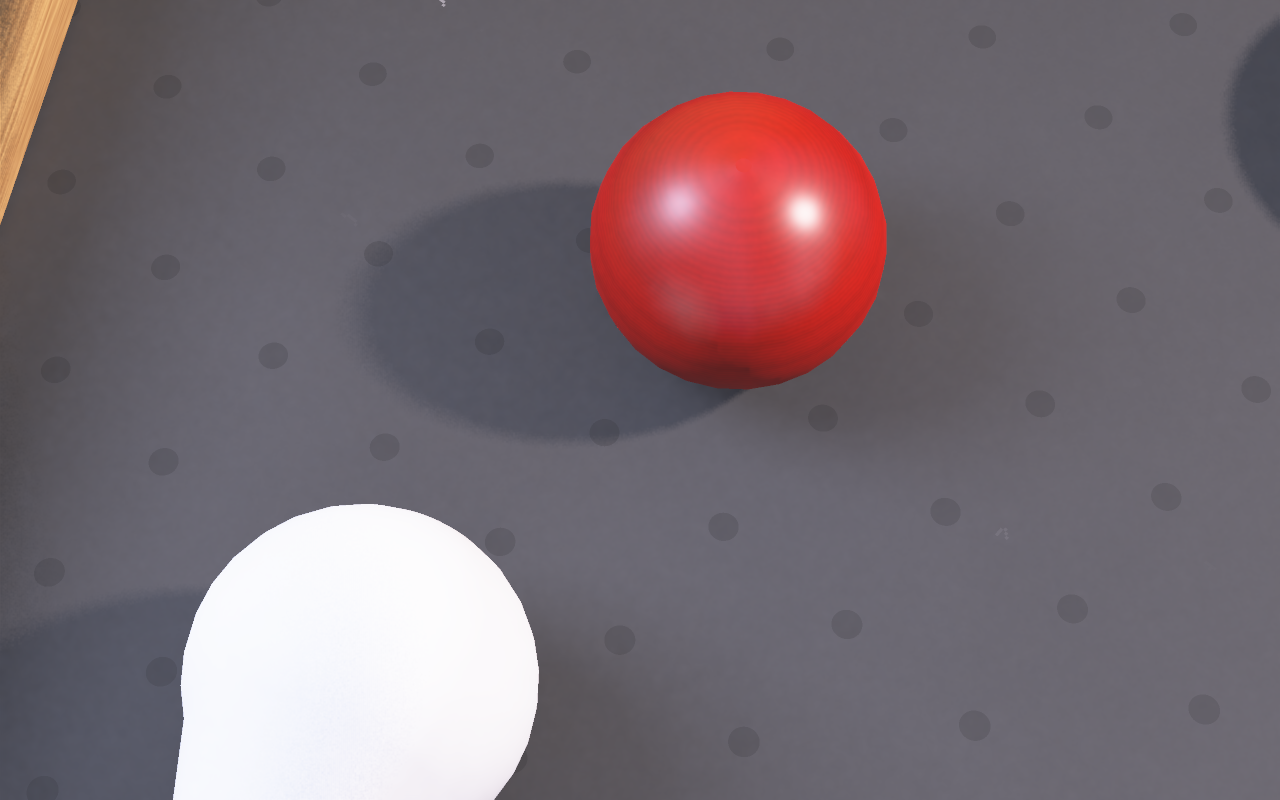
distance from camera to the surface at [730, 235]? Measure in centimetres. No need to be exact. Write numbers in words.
Thirty-three centimetres.
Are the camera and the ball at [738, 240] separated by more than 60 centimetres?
No.
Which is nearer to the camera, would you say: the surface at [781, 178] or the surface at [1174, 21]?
The surface at [781, 178].
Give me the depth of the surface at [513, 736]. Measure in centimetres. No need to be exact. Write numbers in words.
Thirty-one centimetres.
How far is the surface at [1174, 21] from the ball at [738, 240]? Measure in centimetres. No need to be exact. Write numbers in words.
Ten centimetres.
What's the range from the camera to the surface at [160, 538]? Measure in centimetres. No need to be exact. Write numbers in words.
Thirty-six centimetres.
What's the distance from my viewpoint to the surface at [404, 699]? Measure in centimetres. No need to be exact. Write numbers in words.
Thirty centimetres.
